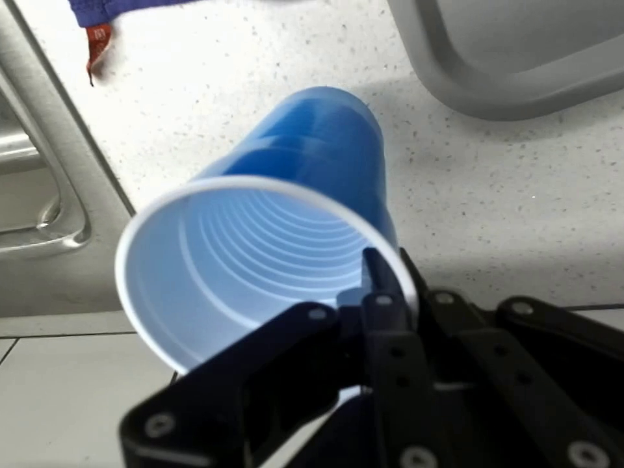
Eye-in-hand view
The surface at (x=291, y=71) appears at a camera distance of 26.8 cm.
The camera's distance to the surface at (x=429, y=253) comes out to 34.3 cm.
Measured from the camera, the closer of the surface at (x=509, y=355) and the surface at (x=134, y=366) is the surface at (x=509, y=355).
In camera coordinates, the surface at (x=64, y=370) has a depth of 44.3 cm.
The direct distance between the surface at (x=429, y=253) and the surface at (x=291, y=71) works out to 16.2 cm.
